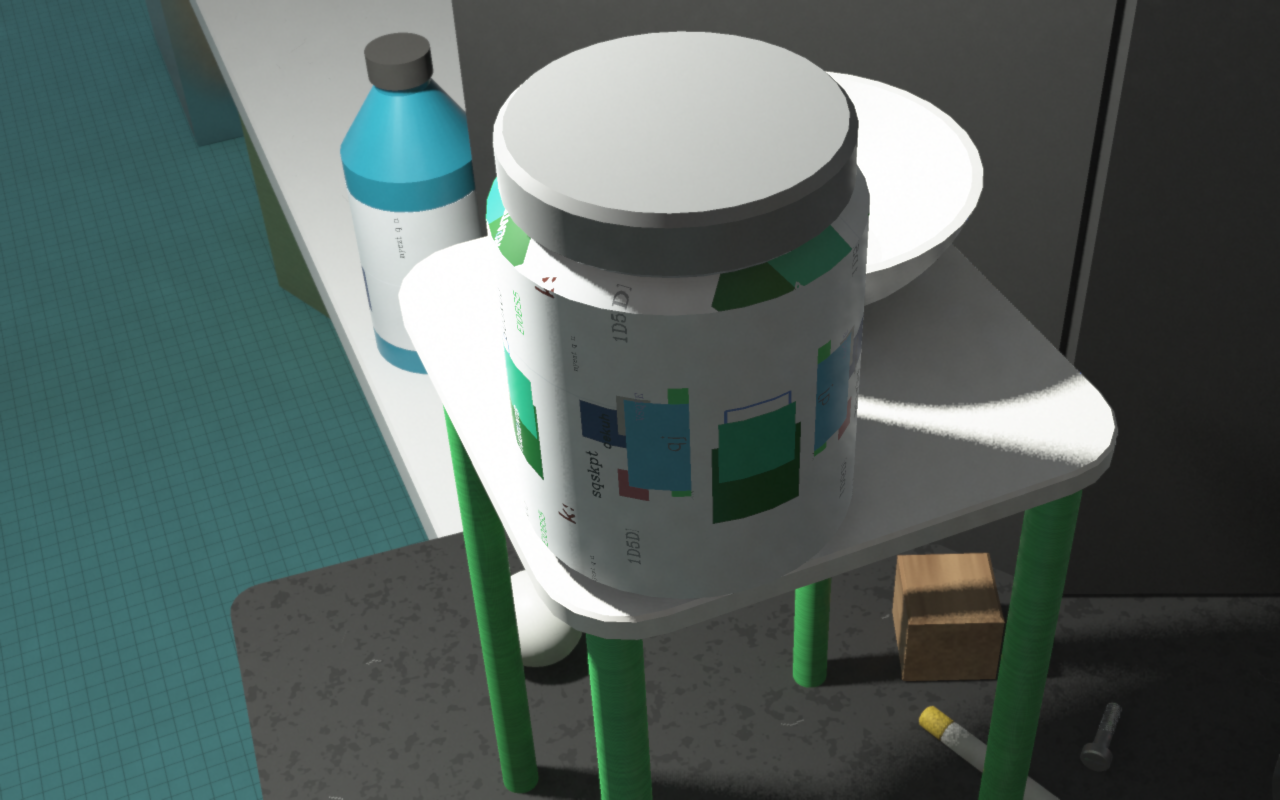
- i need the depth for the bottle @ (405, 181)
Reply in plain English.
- Approximately 739 mm.
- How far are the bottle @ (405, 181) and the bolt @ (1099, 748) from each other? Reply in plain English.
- They're about 388 mm apart.
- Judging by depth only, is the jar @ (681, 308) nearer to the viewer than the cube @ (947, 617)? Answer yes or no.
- yes
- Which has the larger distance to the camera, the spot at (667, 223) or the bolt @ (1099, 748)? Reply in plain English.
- The more distant is the bolt @ (1099, 748).
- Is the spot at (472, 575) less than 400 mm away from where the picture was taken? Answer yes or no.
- no
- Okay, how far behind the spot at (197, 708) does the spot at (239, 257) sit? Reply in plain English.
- My estimate is 615 mm.
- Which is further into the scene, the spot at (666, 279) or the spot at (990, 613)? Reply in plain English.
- Farther: the spot at (990, 613)
